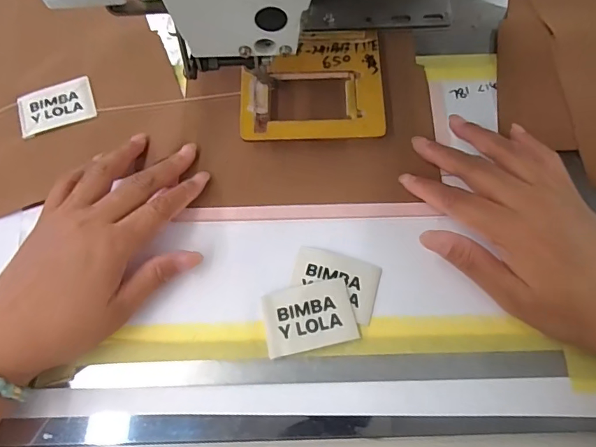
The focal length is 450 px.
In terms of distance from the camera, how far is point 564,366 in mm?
280

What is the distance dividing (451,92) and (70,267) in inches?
11.87

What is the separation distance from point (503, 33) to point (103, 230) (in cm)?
34.4

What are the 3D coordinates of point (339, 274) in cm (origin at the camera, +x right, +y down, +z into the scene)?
(2.8, 3.4, 30.2)

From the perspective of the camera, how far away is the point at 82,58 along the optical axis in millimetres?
374

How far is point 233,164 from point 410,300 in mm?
160

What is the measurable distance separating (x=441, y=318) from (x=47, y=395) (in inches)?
10.09

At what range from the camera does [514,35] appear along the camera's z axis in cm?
36.2

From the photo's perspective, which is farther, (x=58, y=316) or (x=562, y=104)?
(x=562, y=104)

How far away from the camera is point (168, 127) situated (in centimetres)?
34.6

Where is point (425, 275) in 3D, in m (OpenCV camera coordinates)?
(0.086, 0.035, 0.302)

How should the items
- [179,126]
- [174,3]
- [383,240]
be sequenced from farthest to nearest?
1. [179,126]
2. [383,240]
3. [174,3]

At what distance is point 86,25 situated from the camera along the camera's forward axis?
1.237 feet

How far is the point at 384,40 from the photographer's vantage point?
37.4 cm

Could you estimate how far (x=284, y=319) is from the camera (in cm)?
28.8

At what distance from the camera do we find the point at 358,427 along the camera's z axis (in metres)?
0.275

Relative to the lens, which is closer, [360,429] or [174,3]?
[174,3]

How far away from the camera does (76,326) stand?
26.4 cm

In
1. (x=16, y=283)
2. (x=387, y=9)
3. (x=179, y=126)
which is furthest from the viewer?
(x=387, y=9)

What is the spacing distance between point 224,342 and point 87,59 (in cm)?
26.4

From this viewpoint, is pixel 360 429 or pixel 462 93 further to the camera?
pixel 462 93

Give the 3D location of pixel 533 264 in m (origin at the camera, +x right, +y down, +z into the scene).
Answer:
(0.136, 0.024, 0.258)

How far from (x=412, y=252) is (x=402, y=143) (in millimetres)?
85
